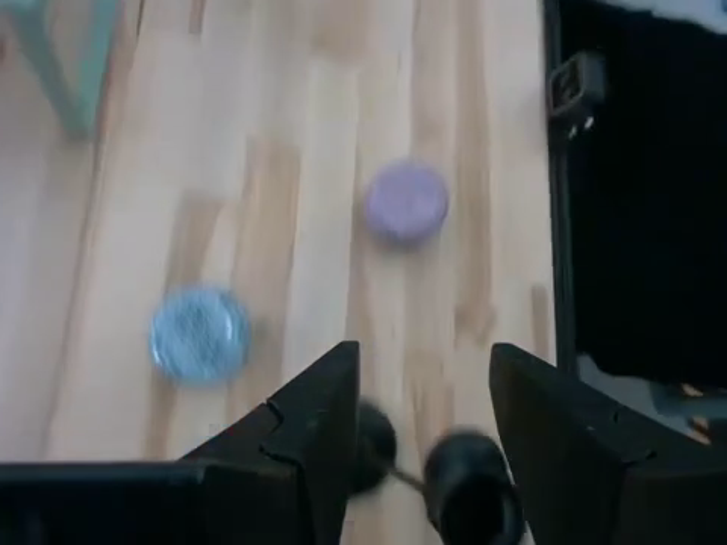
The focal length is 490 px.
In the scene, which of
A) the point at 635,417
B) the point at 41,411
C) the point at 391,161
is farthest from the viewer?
the point at 391,161

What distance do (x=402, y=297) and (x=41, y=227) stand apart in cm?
27.4

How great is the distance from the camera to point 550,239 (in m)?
0.50

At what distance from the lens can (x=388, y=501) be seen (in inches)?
14.96

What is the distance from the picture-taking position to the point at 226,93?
41.8 cm

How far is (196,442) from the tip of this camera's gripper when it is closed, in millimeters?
288

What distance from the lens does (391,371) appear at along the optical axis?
16.04 inches

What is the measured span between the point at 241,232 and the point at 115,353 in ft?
0.41

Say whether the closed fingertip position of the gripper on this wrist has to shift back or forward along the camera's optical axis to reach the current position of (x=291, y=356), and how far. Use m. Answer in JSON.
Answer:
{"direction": "forward", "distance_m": 0.274}

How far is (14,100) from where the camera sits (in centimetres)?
36.1

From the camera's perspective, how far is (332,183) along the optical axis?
0.43 meters

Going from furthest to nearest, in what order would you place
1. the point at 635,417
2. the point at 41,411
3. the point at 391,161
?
the point at 391,161 → the point at 41,411 → the point at 635,417

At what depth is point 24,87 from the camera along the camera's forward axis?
1.200ft

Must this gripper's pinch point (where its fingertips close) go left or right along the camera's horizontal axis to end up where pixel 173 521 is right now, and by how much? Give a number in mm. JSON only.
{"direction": "left", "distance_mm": 29}

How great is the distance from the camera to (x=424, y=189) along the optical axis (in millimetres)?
415

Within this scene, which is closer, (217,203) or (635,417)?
(635,417)

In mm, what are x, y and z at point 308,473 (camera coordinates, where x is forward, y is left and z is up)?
(62, 7, -25)

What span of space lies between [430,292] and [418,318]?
2.7cm

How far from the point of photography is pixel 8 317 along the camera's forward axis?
32.8 cm

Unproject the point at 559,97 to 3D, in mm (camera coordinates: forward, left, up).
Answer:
(494, -201, 179)

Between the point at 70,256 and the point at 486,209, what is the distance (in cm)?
35.6

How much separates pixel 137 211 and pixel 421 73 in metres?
0.30

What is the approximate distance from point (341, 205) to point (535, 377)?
0.36 metres

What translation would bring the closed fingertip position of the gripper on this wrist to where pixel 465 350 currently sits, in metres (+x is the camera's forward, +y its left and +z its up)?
(0.327, -0.077, -0.050)

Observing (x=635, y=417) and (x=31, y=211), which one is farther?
(x=31, y=211)

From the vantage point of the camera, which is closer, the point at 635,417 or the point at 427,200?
the point at 635,417

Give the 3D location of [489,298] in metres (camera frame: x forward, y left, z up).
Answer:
(0.456, -0.119, -0.025)
